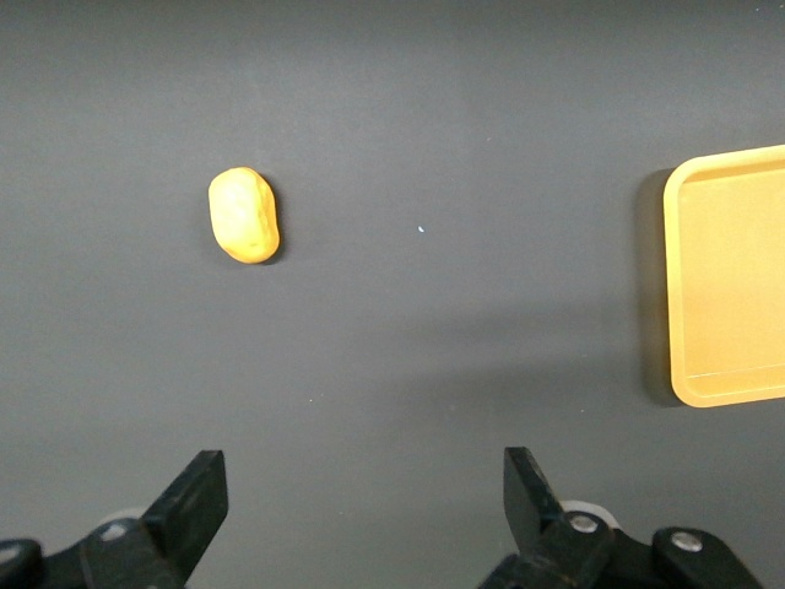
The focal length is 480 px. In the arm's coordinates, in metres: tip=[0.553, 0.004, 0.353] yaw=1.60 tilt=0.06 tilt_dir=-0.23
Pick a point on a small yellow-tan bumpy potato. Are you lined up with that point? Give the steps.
Small yellow-tan bumpy potato: at (241, 195)
Going straight down, the gripper lands at: (391, 310)
Error right in the picture ≈ -0.139 m
Error up in the picture ≈ 0.120 m
Picture right, in the arm's axes = (cos(yaw), sin(yaw)) = (cos(1.60), sin(1.60)) = (-0.029, 1.000)
Picture up, in the arm's axes = (-sin(yaw), cos(yaw)) = (-1.000, -0.029)
Move = error right × picture right + error up × picture up = -0.139 × (-0.029, 1.000) + 0.120 × (-1.000, -0.029) = (-0.116, -0.142) m
Target = tip + move = (0.553, 0.004) + (-0.116, -0.142) = (0.437, -0.138) m
Length of the move = √((-0.116)² + (-0.142)²) = 0.183 m
Lined up (within 0.02 m)? 0.183 ≥ 0.02, so no
